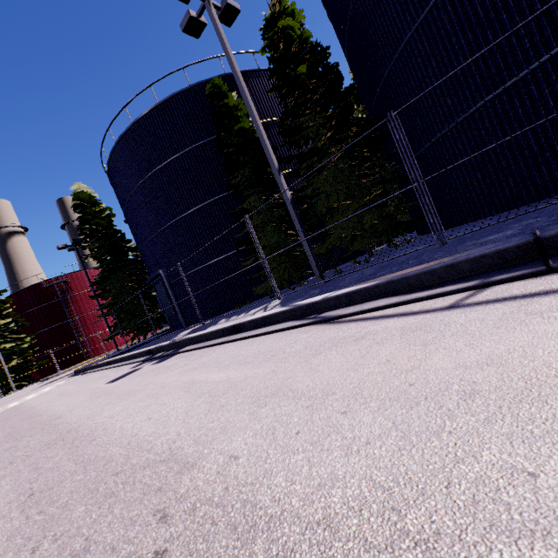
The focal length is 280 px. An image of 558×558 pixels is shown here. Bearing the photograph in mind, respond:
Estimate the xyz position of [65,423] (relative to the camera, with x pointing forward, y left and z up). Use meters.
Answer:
(4.41, 3.37, -2.28)

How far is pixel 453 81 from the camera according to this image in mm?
7879

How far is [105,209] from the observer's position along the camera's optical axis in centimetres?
2433

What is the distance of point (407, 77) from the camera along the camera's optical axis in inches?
363

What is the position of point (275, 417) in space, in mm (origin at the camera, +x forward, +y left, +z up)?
(1874, 26, -928)

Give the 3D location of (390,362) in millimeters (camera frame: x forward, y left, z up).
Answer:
(1983, -790, -592)

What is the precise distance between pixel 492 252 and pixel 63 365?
47778 mm

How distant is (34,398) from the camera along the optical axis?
12523 millimetres

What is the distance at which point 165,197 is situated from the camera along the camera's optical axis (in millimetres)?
16188

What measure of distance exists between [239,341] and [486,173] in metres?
8.37

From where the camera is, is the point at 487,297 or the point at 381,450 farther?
the point at 487,297

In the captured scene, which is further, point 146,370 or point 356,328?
point 146,370

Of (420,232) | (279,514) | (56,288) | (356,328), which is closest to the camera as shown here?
(279,514)

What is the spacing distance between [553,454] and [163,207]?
1794 centimetres

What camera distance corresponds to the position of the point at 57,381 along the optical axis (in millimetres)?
18750

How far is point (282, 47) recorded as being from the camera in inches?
472

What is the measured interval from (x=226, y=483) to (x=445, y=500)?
1.00 metres

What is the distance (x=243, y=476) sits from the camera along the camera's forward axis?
1404 mm

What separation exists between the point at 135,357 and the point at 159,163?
36.7 ft

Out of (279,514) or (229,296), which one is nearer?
(279,514)

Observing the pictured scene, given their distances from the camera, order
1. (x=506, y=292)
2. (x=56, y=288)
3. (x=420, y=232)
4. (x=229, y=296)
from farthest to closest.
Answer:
(x=56, y=288) → (x=229, y=296) → (x=420, y=232) → (x=506, y=292)

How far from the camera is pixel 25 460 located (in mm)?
3254

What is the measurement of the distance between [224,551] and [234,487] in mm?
317
